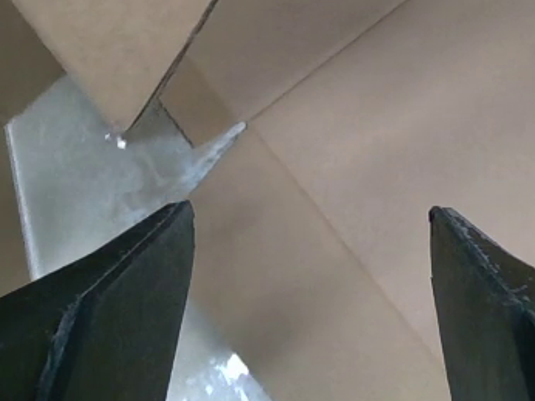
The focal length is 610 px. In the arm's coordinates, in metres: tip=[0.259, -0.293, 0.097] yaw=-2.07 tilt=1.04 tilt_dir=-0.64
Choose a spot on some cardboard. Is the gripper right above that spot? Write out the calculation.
Cardboard: at (528, 20)
Going straight down, the gripper lands at: (264, 225)
Offset right in the picture ≈ 0.116 m
Offset up in the picture ≈ 0.092 m
Picture right, in the arm's axes = (cos(yaw), sin(yaw)) = (cos(-2.07), sin(-2.07)) = (-0.479, -0.878)
Picture up, in the arm's axes = (-sin(yaw), cos(yaw)) = (0.878, -0.479)
Move = offset right × picture right + offset up × picture up = 0.116 × (-0.479, -0.878) + 0.092 × (0.878, -0.479) = (0.025, -0.146) m
Goal = tip + move = (0.259, -0.293) + (0.025, -0.146) = (0.284, -0.439) m
Distance to move = √(0.025² + (-0.146)²) = 0.148 m
Lined up (within 0.02 m)? 0.148 ≥ 0.02, so no
